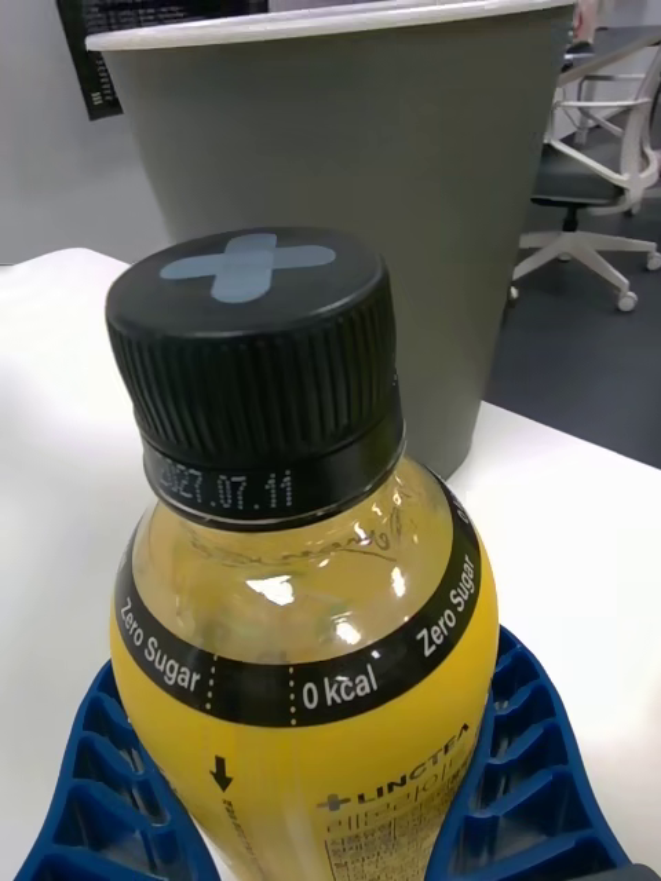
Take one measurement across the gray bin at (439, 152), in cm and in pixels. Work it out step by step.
Real size ≈ 16.7 cm
Edges: (140, 152), (517, 241)
Apparent size = √((517 − 140)² + (241 − 152)²) = 387 px
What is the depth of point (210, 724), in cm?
7.7
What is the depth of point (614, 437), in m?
1.397
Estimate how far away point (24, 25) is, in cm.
123.3
